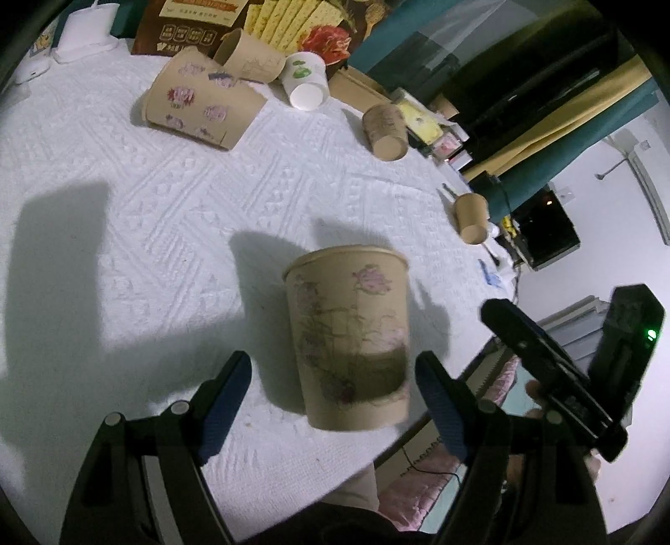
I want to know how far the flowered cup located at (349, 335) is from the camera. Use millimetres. 109
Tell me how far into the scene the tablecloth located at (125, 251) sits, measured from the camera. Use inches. 4.3
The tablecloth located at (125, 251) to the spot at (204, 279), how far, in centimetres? 5.2
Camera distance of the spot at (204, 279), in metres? 0.135
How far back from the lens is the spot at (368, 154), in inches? 13.5
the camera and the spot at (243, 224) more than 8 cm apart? Yes
